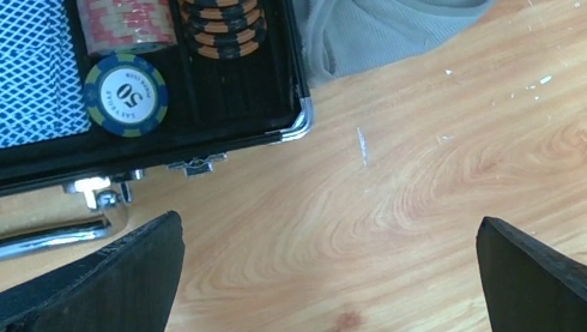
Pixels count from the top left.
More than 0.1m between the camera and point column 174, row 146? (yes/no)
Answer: Yes.
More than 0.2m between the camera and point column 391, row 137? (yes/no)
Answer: Yes.
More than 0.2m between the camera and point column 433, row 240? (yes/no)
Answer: Yes.
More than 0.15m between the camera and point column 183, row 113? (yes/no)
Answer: Yes.
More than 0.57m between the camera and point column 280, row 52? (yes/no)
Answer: No.
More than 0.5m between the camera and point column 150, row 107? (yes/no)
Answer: No.
